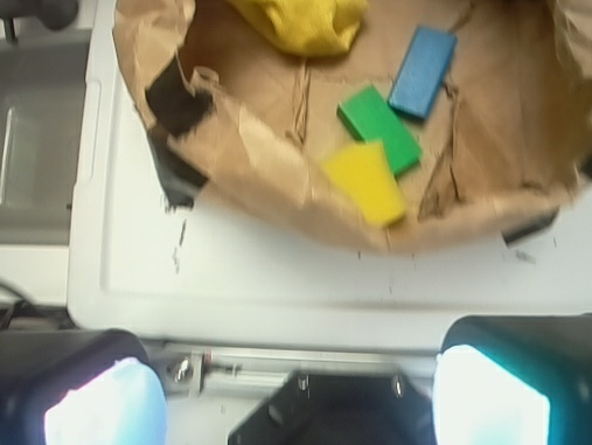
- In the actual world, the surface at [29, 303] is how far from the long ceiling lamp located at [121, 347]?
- no long ceiling lamp in view
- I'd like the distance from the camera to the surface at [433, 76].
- 263 millimeters
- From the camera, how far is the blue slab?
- 264 millimeters
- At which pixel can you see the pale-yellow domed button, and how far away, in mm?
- no pale-yellow domed button visible
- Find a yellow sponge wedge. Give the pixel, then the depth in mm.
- [366, 181], 243 millimeters
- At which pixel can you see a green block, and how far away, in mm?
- [380, 127], 264 millimeters
